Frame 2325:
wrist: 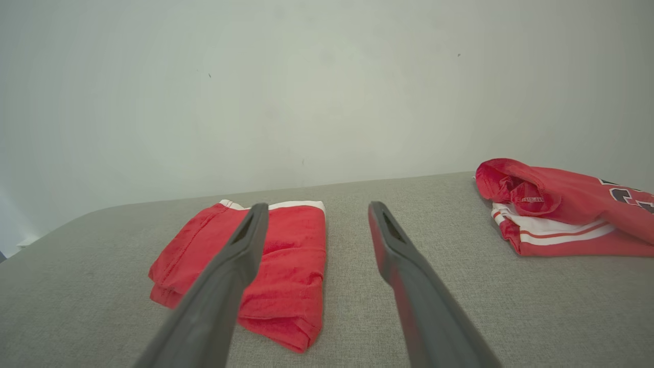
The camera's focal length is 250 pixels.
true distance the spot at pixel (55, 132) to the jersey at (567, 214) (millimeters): 1193
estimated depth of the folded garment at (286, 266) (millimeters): 238
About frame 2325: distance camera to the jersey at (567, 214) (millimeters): 260
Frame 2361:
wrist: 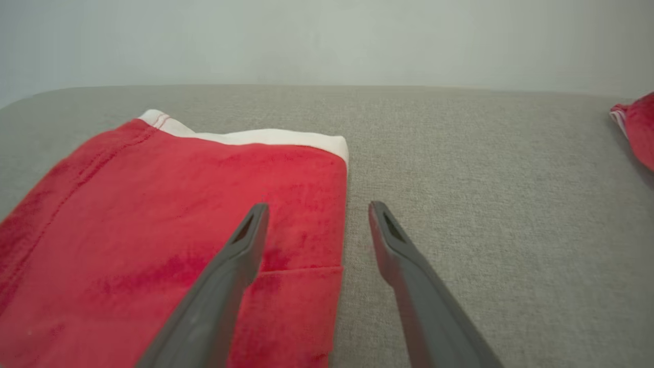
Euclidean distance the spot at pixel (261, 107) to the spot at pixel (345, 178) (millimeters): 169
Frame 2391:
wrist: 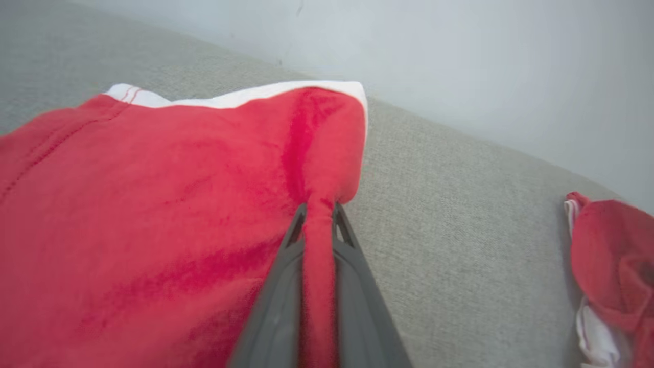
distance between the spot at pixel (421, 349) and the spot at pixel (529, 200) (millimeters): 207
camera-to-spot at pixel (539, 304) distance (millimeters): 186
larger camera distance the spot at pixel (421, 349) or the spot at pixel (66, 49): spot at pixel (66, 49)
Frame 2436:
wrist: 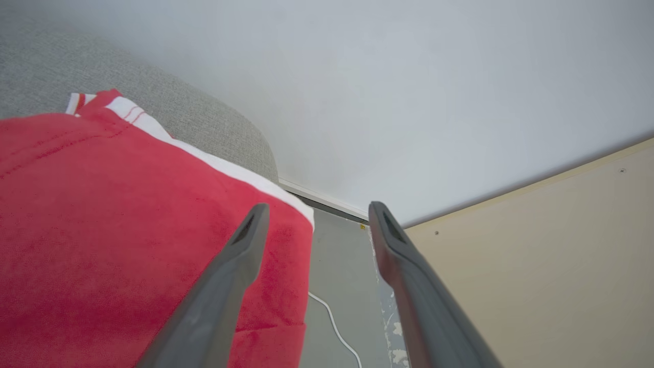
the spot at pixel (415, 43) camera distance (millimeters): 432
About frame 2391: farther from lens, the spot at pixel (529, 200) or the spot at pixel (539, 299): spot at pixel (529, 200)
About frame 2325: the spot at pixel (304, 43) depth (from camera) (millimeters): 561
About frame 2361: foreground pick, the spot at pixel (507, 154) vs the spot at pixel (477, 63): spot at pixel (507, 154)
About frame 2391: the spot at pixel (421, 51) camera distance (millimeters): 365
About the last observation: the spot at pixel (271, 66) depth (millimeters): 433
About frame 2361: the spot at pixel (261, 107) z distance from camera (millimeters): 309
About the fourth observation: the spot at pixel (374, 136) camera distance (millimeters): 628
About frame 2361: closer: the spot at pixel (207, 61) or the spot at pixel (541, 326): spot at pixel (541, 326)
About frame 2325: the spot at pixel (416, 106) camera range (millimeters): 592
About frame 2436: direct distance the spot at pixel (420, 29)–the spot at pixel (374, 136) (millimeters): 259
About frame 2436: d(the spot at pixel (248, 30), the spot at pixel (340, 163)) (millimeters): 394
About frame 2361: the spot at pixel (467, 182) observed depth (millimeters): 204
